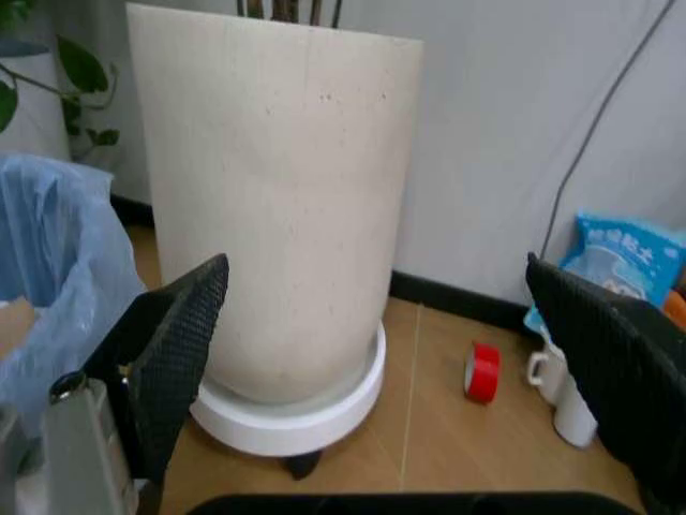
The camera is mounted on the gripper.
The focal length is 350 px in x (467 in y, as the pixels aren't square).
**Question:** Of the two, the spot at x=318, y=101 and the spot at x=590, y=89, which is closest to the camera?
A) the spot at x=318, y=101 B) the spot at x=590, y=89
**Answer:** A

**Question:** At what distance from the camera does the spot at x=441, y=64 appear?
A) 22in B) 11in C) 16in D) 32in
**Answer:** D

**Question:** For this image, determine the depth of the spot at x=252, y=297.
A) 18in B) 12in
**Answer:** A

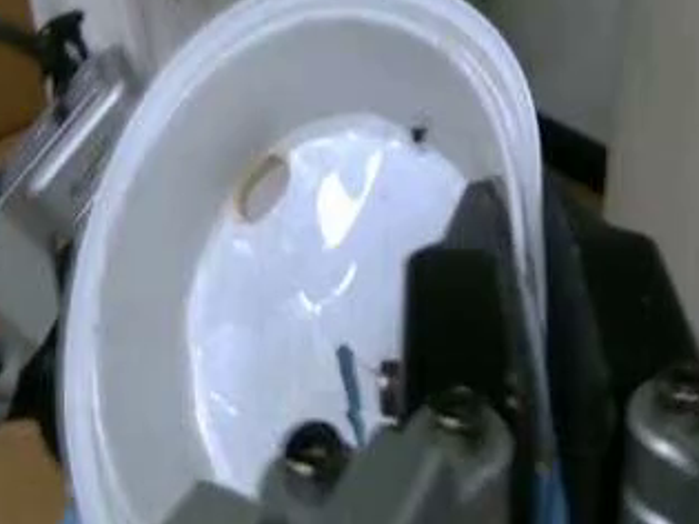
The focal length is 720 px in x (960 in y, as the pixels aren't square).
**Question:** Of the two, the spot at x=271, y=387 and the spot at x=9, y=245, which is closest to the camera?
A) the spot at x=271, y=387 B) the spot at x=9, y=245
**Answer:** A

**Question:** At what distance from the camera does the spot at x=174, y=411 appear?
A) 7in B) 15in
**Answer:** A

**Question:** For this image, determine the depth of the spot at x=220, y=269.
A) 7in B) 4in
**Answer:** A

